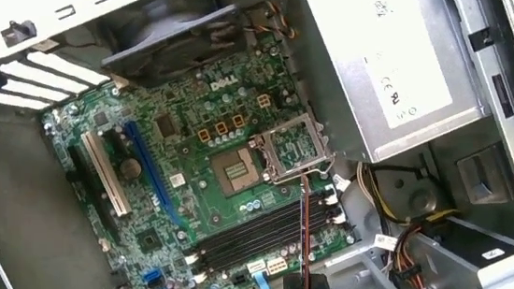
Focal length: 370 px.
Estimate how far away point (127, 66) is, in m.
0.24
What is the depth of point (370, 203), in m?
0.39
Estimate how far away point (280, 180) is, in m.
0.37
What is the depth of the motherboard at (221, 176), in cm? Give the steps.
True span ≈ 24.6 cm
Endpoints: (94, 230), (321, 135)
Span in pixels = sqrt((321 - 94)^2 + (230 - 135)^2) = 246 px
Distance from the camera = focal length * true span / span in pixels = 370 * 24.6 / 246 = 37.0 cm
